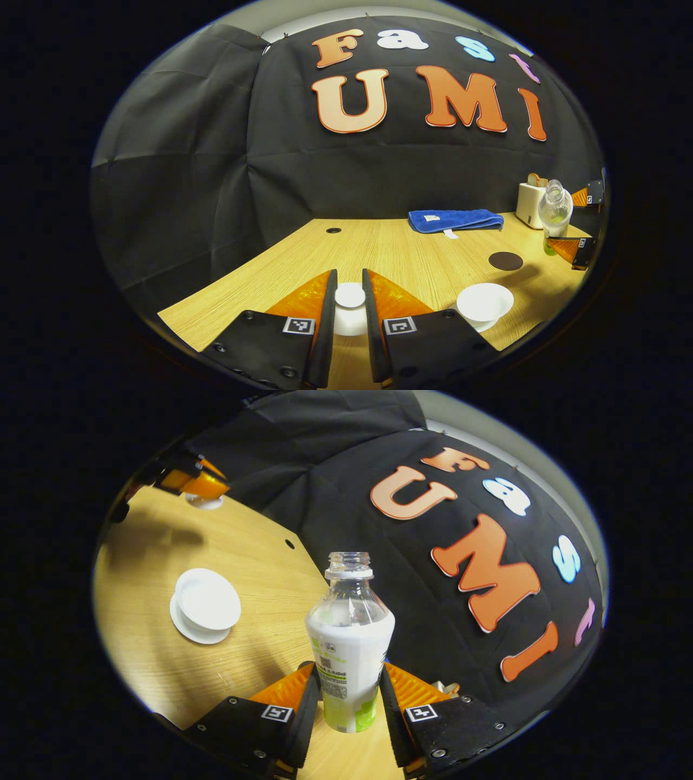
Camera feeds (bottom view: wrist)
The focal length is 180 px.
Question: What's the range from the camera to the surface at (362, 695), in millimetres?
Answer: approximately 107 mm

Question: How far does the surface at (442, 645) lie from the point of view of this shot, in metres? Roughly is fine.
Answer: approximately 0.47 m

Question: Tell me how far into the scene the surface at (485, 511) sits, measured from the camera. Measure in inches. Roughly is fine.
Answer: approximately 17 in

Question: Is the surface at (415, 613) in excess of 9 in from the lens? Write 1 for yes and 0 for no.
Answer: 1

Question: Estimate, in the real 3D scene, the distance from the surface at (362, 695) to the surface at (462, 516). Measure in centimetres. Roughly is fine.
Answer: approximately 65 cm

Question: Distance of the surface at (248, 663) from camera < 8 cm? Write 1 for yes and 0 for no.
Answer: 0

